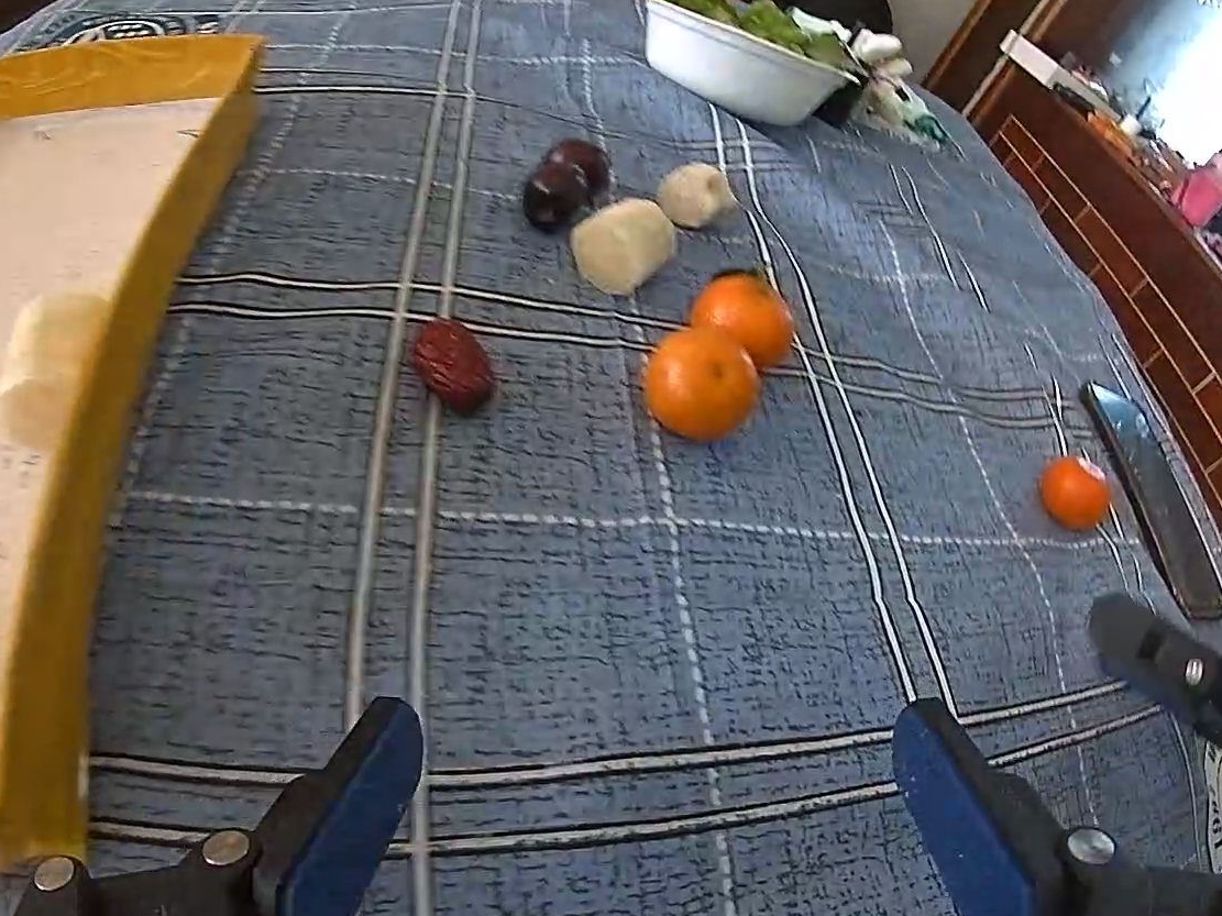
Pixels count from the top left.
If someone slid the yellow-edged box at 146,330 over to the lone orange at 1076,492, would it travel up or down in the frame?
Down.
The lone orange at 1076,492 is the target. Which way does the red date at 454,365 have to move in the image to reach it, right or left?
Right.
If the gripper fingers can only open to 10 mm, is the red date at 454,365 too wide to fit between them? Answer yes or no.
Yes.
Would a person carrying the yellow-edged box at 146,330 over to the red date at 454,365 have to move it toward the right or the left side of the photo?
Right.
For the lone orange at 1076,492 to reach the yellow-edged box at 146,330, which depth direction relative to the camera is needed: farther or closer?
Closer.
